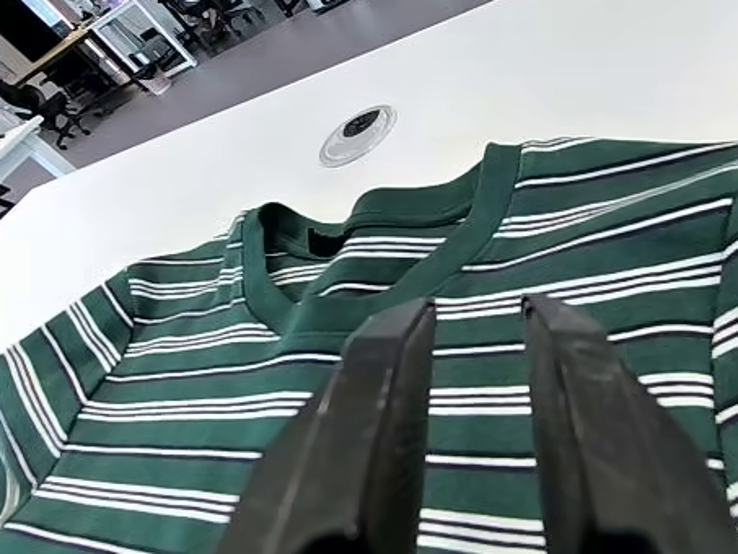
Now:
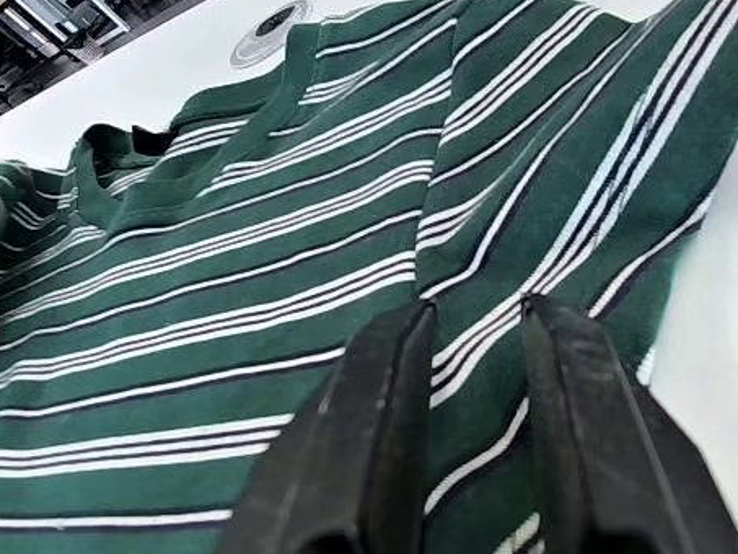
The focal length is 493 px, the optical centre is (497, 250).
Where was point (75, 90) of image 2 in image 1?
[168, 154]
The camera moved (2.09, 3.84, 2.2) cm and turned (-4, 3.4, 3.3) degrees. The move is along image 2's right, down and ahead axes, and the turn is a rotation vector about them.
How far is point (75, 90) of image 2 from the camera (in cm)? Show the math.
In image 1: (168, 154)
Lens distortion: small
Without the rotation = (168, 154) rotated by (4, -3.4, -3.3) degrees = (112, 134)
Shift in y = 134 − 90 = 44 px
Pixels from centre = 134 − 250 = -116 px
Depth = (focal length × move down − pixels from centre × move ahead) / shift = (493 × 3.84 − (-116) × 2.2) / 44 = (1893.12 − (-255.2)) / 44 = 2148.32 / 44 = 48.8 cm
